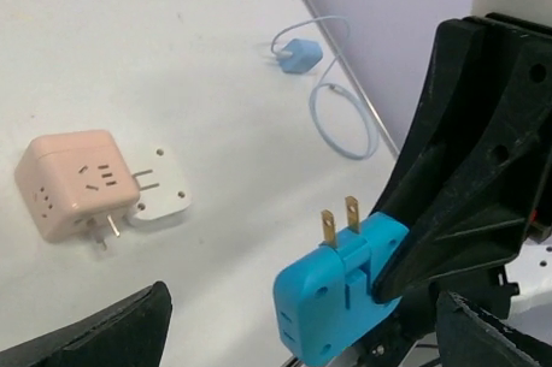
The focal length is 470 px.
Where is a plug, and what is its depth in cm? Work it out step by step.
Position in the image: (327, 309)
Opposite edges: (293, 352), (390, 217)
Size in the image = √((390 - 293)² + (352 - 217)²) = 166 px
True size ≈ 7.0 cm
Depth = focal length · true size / size in the image = 470 · 7.0 / 166 = 19.8 cm
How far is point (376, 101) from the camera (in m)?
0.804
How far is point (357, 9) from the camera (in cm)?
75.7
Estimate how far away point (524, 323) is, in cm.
82.4
